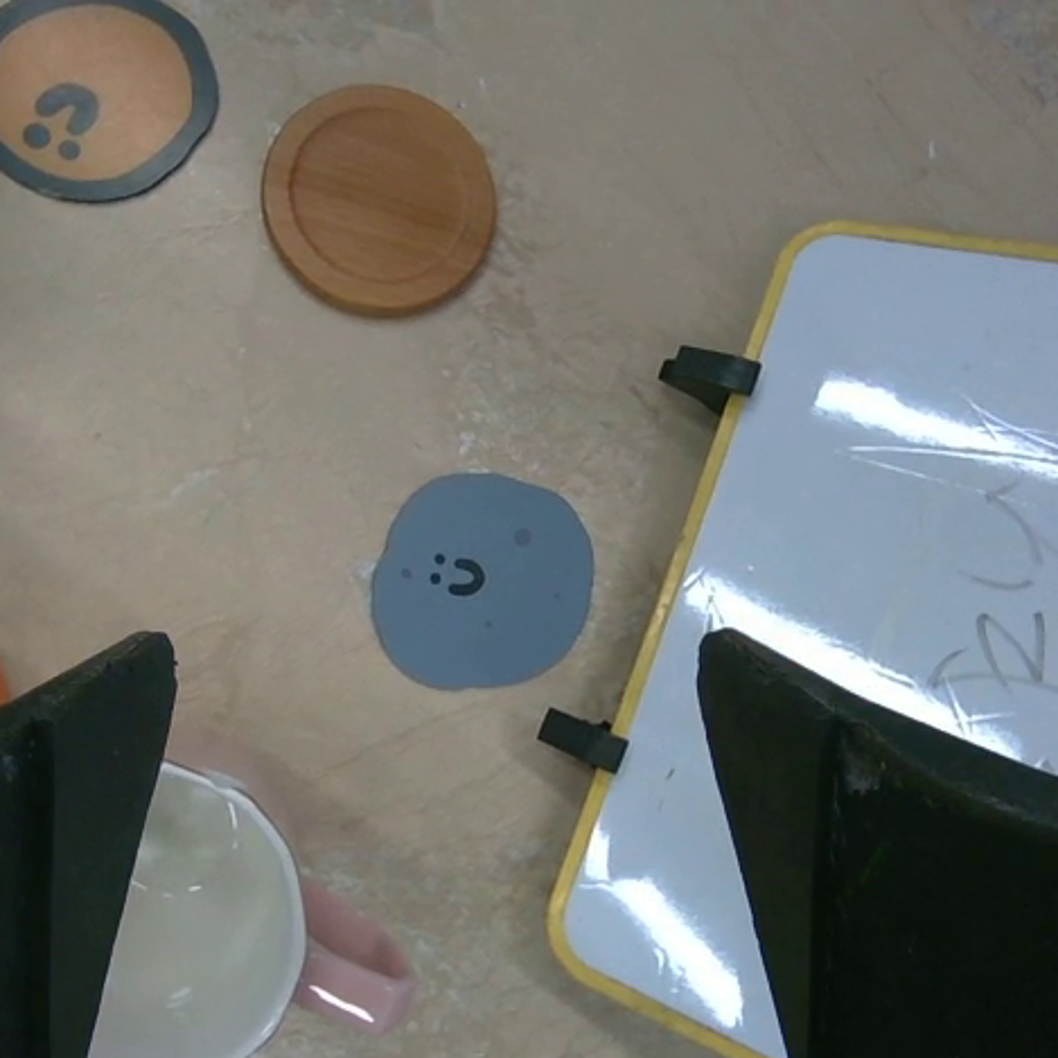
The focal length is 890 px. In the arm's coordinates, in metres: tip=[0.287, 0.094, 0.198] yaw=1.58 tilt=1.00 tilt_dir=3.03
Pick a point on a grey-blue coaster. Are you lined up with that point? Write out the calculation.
Grey-blue coaster: pixel (483, 569)
Where the gripper would land, going straight down: (345, 640)
Offset right in the picture ≈ 0.053 m
Offset up in the picture ≈ 0.028 m
Picture right, in the arm's axes = (cos(yaw), sin(yaw)) = (cos(1.58), sin(1.58)) = (-0.009, 1.000)
Picture up, in the arm's axes = (-sin(yaw), cos(yaw)) = (-1.000, -0.009)
Move = offset right * picture right + offset up * picture up = 0.053 * (-0.009, 1.000) + 0.028 * (-1.000, -0.009) = (-0.028, 0.053) m
Target = tip + move = (0.287, 0.094) + (-0.028, 0.053) = (0.259, 0.147) m
Length of the move = sqrt((-0.028)^2 + 0.053^2) = 0.060 m
Lined up (within 0.02 m)? 0.060 >= 0.02, so no
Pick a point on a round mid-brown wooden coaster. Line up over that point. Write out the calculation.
Round mid-brown wooden coaster: pixel (377, 192)
Where the gripper would land, going straight down: (345, 640)
Offset right in the picture ≈ 0.010 m
Offset up in the picture ≈ 0.172 m
Picture right, in the arm's axes = (cos(yaw), sin(yaw)) = (cos(1.58), sin(1.58)) = (-0.009, 1.000)
Picture up, in the arm's axes = (-sin(yaw), cos(yaw)) = (-1.000, -0.009)
Move = offset right * picture right + offset up * picture up = 0.010 * (-0.009, 1.000) + 0.172 * (-1.000, -0.009) = (-0.172, 0.008) m
Target = tip + move = (0.287, 0.094) + (-0.172, 0.008) = (0.115, 0.102) m
Length of the move = sqrt((-0.172)^2 + 0.008^2) = 0.172 m
Lined up before moving (within 0.02 m)? 0.172 >= 0.02, so no
